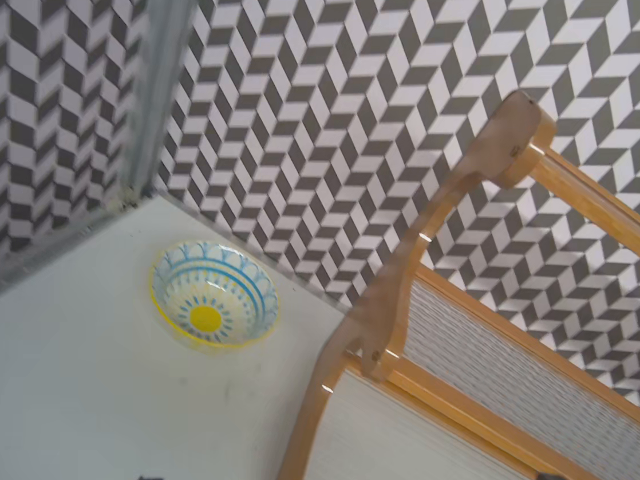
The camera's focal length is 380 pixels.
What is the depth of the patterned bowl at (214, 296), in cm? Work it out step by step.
Physical size ≈ 12.9 cm
Edges: (149, 286), (279, 305)
Apparent size = sqrt((279 - 149)^2 + (305 - 286)^2) = 131 px
Depth = focal length * physical size / apparent size = 380 * 12.9 / 131 = 37.4 cm
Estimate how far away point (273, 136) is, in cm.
46.1
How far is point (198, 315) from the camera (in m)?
0.392
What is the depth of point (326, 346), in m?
0.429
